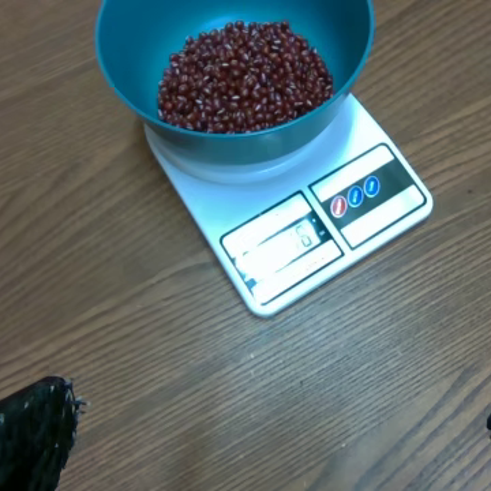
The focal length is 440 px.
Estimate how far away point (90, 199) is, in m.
0.338
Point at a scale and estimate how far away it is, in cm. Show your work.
Pixel: (296, 213)
Edge pixels: (201, 227), (372, 119)
Span in the image = √((372 - 201)² + (227 - 119)²) = 202 px
True span ≈ 15.0 cm
Depth = focal length × true span / span in the image = 440 × 15.0 / 202 = 32.7 cm
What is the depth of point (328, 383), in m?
0.289
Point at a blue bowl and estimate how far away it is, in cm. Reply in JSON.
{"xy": [145, 27], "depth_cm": 29.7}
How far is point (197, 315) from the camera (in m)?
0.306
